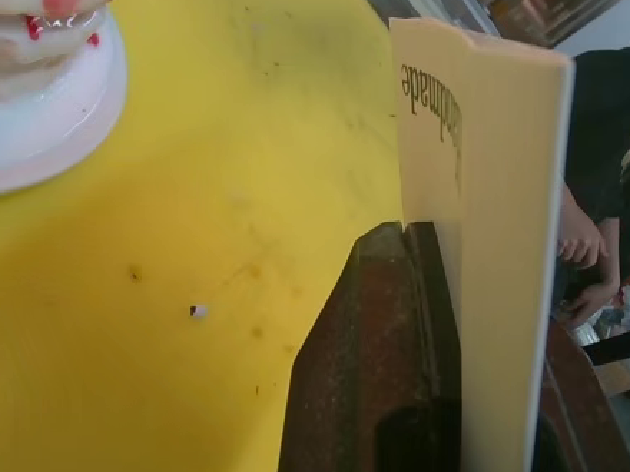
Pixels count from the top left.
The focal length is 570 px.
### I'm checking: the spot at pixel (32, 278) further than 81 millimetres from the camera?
Yes.

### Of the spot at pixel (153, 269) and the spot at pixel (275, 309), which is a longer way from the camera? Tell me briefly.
The spot at pixel (275, 309) lies farther out.

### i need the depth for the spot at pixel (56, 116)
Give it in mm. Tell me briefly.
Maybe 155 millimetres.

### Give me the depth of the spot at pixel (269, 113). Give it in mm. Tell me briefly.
It's 253 millimetres away.

